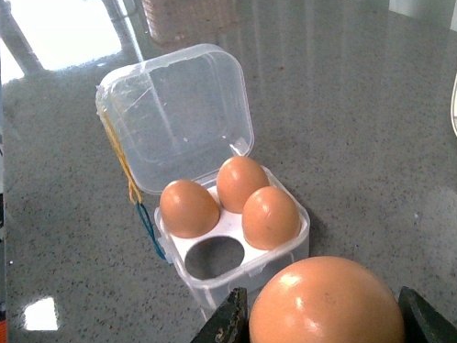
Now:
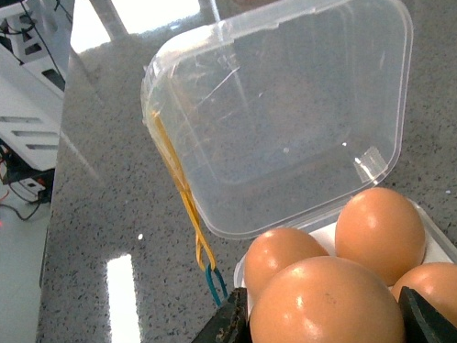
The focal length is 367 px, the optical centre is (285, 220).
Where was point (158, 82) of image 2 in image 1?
[104, 94]
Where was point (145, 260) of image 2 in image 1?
[90, 226]
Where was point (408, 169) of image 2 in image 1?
[275, 157]
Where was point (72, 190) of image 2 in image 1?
[21, 188]
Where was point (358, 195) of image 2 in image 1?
[226, 161]
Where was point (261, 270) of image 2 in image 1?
[169, 204]
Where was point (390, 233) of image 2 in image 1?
[244, 179]
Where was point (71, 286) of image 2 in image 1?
[30, 249]
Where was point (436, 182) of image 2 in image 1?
[291, 164]
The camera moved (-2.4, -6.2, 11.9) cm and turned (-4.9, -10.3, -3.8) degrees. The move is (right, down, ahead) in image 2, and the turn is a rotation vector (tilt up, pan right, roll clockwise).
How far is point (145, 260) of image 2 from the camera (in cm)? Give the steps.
Same point in image 1: (90, 226)
Lens distortion: small
Without the rotation = (90, 226) rotated by (4.9, 10.3, 3.8) degrees = (168, 185)
Shift in y = 185 - 260 = -75 px
Pixels from centre = 185 - 220 = -35 px
Depth = (focal length * move down - pixels from centre * move ahead) / shift = (367 * (-6.2) - (-35) * 11.9) / (-75) = (-2275.4 - (-416.5)) / (-75) = -1858.9 / (-75) = 24.8 cm
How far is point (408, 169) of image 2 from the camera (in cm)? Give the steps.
Same point in image 1: (275, 157)
Lens distortion: small
Without the rotation = (275, 157) rotated by (4.9, 10.3, 3.8) degrees = (347, 125)
Shift in x = 347 - 408 = -61 px
Pixels from centre = 347 - 285 = 62 px
Depth = (focal length * move right - pixels from centre * move ahead) / shift = (367 * (-2.4) - 62 * 11.9) / (-61) = (-880.8 - 737.8) / (-61) = -1618.6 / (-61) = 26.5 cm
